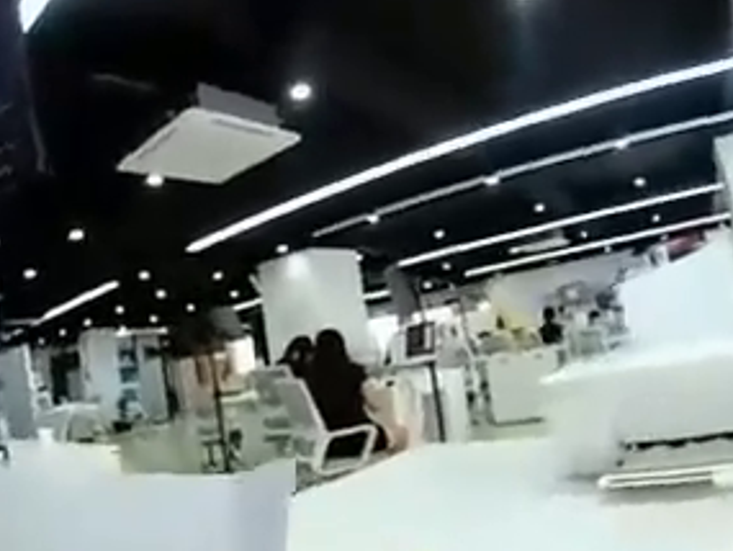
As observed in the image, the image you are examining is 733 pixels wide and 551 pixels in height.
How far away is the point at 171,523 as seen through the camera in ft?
0.514

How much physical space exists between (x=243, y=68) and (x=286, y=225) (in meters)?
2.223

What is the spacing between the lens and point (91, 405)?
14.848 feet

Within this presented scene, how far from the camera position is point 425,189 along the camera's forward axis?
17.750 feet

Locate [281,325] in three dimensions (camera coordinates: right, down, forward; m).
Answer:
(-0.776, 0.458, 4.917)

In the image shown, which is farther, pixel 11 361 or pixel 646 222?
pixel 646 222

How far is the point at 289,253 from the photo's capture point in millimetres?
5146

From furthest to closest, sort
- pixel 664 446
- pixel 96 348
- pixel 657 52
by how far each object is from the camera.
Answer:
pixel 96 348, pixel 657 52, pixel 664 446

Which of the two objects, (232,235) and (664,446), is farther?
(232,235)

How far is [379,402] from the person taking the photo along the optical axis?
10.771ft

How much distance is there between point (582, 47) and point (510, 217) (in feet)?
7.728

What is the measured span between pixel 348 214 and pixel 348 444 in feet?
9.625

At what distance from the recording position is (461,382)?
4447 millimetres

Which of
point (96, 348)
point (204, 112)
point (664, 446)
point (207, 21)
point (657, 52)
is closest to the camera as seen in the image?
point (664, 446)

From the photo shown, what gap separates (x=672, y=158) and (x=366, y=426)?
466.0 cm

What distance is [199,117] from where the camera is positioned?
3.062 metres

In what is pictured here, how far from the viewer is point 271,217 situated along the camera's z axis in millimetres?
5088

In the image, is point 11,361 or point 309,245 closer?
point 11,361

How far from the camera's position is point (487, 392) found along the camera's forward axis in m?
5.410

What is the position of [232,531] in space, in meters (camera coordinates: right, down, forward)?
(-0.040, 0.078, 0.150)

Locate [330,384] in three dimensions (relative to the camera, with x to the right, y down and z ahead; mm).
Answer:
(-208, 642, 3142)

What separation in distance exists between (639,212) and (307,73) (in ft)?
13.042

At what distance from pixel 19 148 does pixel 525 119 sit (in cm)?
403.2
